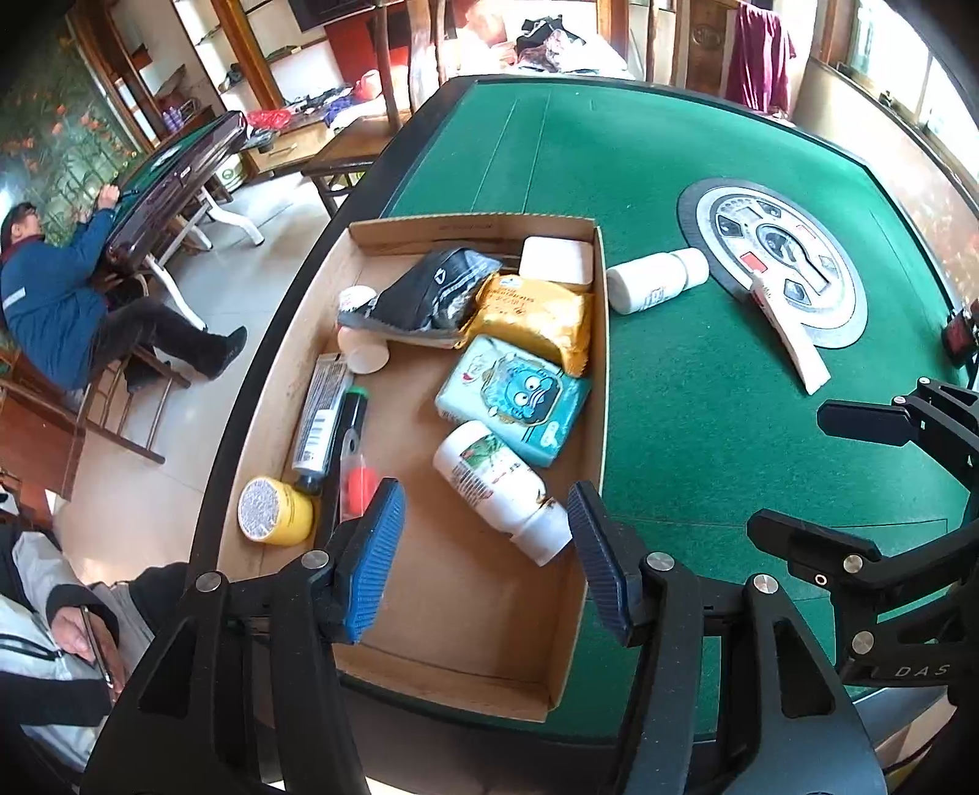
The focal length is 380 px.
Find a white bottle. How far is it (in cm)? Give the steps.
Pixel: (499, 484)
Opposite edges: (448, 435), (562, 549)
Apparent size = sqrt((562 - 448)^2 + (549 - 435)^2) = 161 px
Physical size: about 8.0 cm
Distance = focal length * physical size / apparent size = 380 * 8.0 / 161 = 18.9 cm
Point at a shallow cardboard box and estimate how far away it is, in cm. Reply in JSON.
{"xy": [597, 367], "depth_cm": 20.0}
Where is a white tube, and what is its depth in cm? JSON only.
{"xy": [790, 343], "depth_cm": 20.3}
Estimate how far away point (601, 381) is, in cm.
19.1
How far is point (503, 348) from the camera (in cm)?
21.4
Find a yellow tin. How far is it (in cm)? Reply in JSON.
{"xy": [273, 511], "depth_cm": 18.1}
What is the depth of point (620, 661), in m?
0.16
